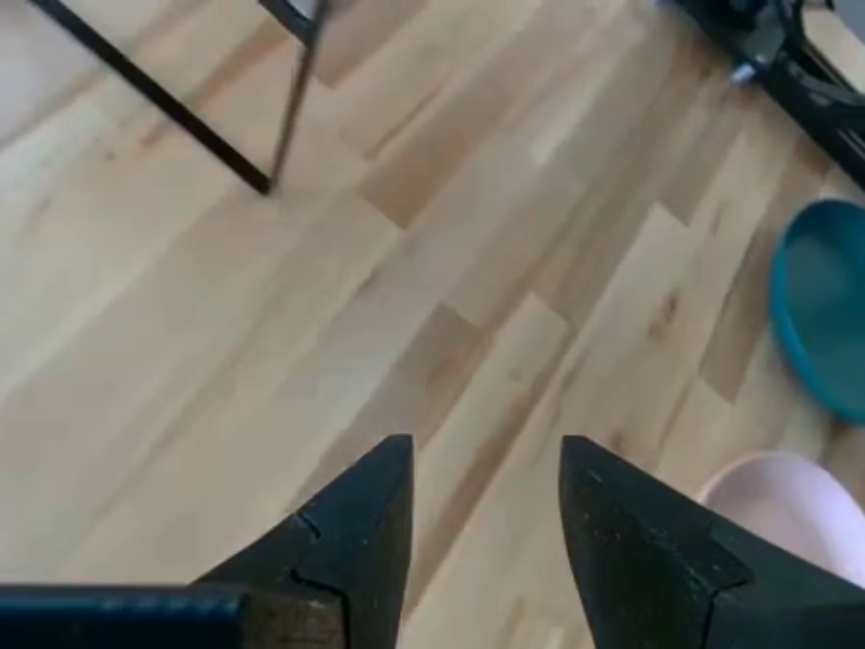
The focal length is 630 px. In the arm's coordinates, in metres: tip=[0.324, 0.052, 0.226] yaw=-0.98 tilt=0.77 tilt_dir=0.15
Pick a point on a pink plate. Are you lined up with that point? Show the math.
Pink plate: pixel (776, 494)
Going straight down, the gripper lands at: (280, 534)
Gap right in the picture: about 0.349 m
Gap up in the picture: about 0.034 m
Picture right, in the arm's axes = (cos(yaw), sin(yaw)) = (cos(-0.98), sin(-0.98)) = (0.557, -0.830)
Picture up, in the arm's axes = (-sin(yaw), cos(yaw)) = (0.830, 0.557)
Move = gap right * picture right + gap up * picture up = 0.349 * (0.557, -0.830) + 0.034 * (0.830, 0.557) = (0.223, -0.271) m
Goal = tip + move = (0.324, 0.052) + (0.223, -0.271) = (0.547, -0.219) m
Length of the move = sqrt(0.223^2 + (-0.271)^2) = 0.351 m
Lined up (within 0.02 m)? 0.351 >= 0.02, so no
